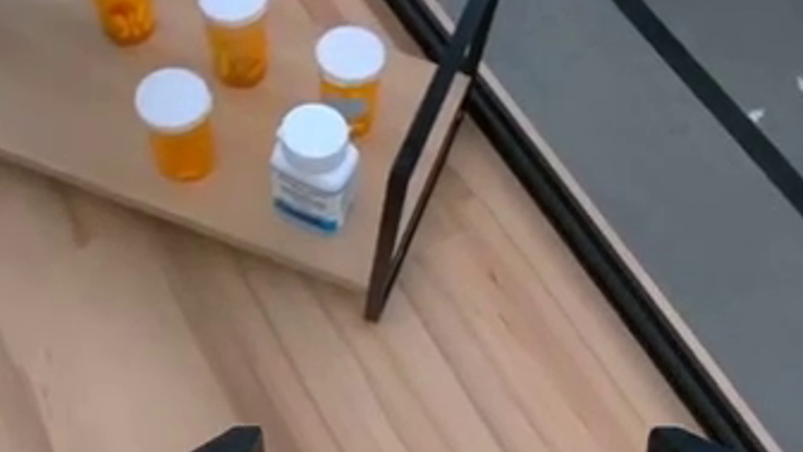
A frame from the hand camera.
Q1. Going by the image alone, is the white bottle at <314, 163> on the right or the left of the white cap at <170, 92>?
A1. right

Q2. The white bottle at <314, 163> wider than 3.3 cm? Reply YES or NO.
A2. YES

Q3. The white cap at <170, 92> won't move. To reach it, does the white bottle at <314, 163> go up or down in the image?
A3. up

